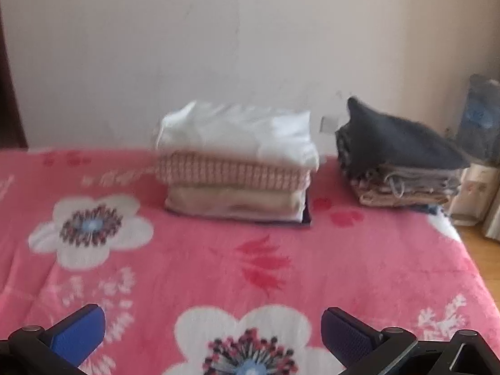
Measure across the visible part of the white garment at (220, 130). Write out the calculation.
True span ≈ 27.8 cm
Edge pixels: (160, 124), (312, 141)
Span in the image = √((312 − 160)² + (141 − 124)²) = 153 px
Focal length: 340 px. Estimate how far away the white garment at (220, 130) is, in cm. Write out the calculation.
Depth = focal length × true span / span in the image = 340 × 27.8 / 153 = 61.8 cm
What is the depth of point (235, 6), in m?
1.155
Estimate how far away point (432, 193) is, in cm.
60.0
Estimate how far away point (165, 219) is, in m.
0.644
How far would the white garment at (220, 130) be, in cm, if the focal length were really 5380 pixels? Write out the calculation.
Depth = focal length × true span / span in the image = 5380 × 27.8 / 153 = 977.5 cm
